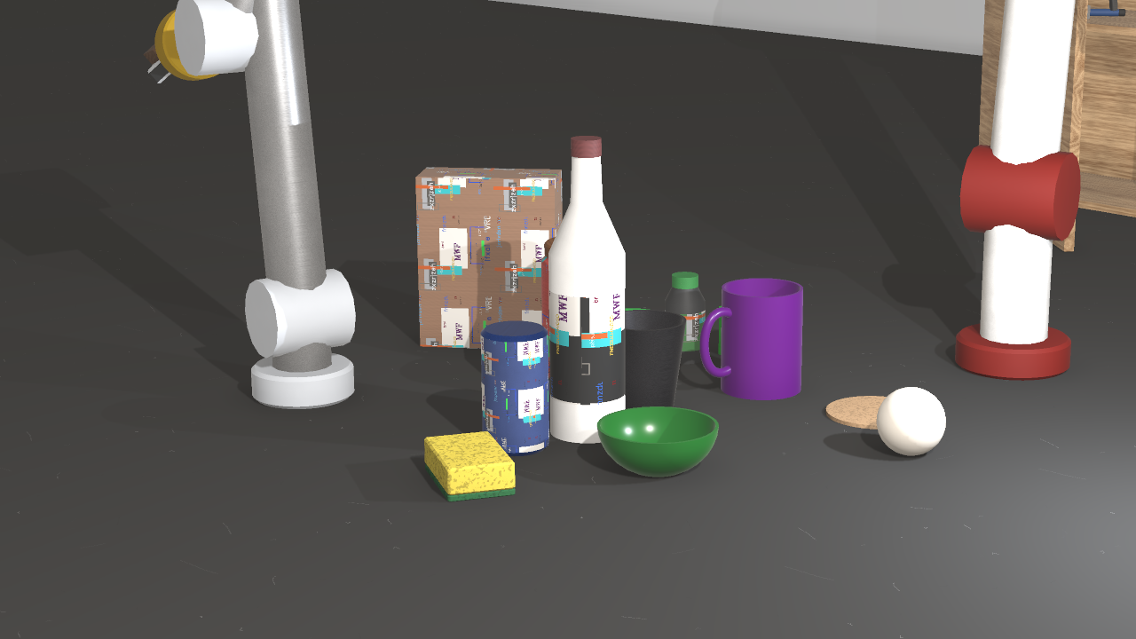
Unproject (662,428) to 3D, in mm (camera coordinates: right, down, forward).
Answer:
(93, 107, 2000)

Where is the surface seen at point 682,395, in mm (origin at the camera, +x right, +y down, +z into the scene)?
(122, 81, 2189)

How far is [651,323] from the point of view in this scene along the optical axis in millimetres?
2166

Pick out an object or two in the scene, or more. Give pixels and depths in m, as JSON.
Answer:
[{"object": "sponge", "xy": [469, 466], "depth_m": 1.869}, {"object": "cup", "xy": [652, 357], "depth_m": 2.097}]

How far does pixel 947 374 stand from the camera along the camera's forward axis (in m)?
2.255

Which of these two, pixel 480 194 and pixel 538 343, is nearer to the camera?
pixel 538 343

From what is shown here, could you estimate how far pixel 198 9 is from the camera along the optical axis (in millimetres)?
2079

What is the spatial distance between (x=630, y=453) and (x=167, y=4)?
4.462 metres

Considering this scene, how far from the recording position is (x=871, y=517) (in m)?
1.823

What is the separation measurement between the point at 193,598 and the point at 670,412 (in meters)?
0.548

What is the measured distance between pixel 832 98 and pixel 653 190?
1027mm

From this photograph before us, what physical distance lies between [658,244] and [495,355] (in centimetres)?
95.7

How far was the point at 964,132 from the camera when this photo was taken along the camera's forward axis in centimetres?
378.1

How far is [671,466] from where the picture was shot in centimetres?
190.7

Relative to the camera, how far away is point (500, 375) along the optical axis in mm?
1974

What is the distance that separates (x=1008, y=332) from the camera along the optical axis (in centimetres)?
224.4

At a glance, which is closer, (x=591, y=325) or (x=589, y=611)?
(x=589, y=611)

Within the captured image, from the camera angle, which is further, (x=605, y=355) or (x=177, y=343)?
(x=177, y=343)
